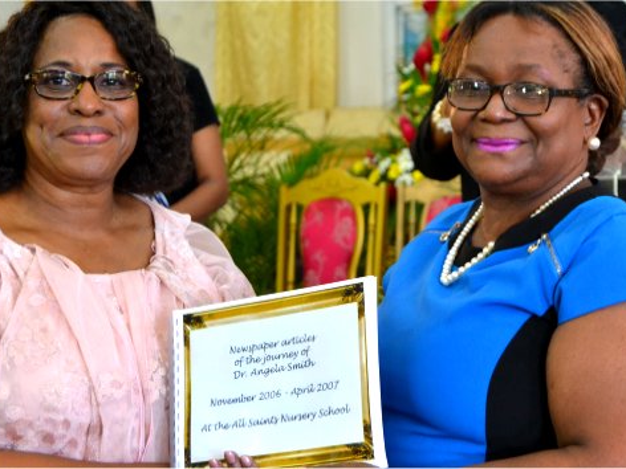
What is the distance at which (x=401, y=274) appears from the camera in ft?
7.31

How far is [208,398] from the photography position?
78.8 inches

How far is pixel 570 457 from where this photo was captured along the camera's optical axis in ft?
5.75

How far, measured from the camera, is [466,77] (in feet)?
6.49

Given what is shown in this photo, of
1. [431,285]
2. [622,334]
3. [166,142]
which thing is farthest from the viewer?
[166,142]

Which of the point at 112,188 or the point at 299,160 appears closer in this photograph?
the point at 112,188

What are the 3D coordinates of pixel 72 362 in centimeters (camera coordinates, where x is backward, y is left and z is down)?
(-208, 37, 20)

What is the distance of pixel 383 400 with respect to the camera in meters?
2.08

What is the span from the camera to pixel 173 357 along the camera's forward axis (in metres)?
2.10

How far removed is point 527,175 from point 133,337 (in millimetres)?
670

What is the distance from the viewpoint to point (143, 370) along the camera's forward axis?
2.14 meters

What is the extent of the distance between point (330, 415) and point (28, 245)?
1.98ft

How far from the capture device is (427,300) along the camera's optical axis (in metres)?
2.03

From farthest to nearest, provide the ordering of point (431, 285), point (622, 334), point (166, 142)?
1. point (166, 142)
2. point (431, 285)
3. point (622, 334)

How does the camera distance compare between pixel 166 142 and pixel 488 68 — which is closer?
pixel 488 68

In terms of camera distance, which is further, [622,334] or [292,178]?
[292,178]

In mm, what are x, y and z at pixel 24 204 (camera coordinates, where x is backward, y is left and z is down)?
(-2272, 481, -50)

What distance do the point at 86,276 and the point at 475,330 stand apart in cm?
65

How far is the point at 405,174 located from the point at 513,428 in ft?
15.6

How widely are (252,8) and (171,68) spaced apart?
21.0 feet

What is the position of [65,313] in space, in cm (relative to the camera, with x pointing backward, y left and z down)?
(-210, 38, 12)

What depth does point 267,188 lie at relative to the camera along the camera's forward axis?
23.4 ft

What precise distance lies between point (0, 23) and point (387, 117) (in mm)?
2404
